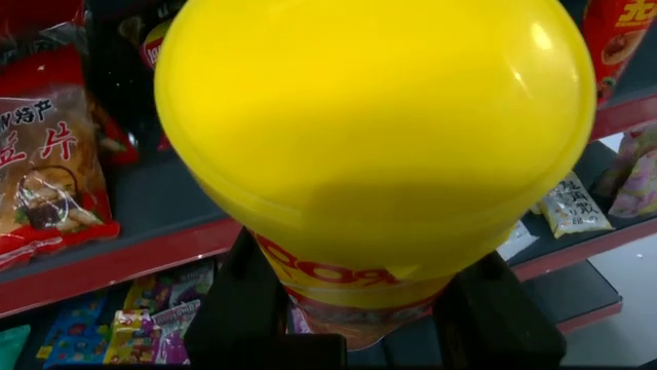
Q1. distance from the point at (623, 162) to the point at (73, 144) (cm)? Reply in plain English.
A1. Around 101.3 centimetres, point to point.

Q2. What's the range from the camera to the point at (166, 21) (cm)? Reply in plain English.
A2. I'd say 47.6 centimetres.

Q3. Give me the range from the camera to the point at (155, 178). Report lengths in cm. Reply in plain English.
A3. I'd estimate 47.3 centimetres.

Q4. In three-dimensional space, how far apart are the point at (166, 21) and the point at (76, 142) (cm)? Reply in plain English.
A4. About 20.6 centimetres.

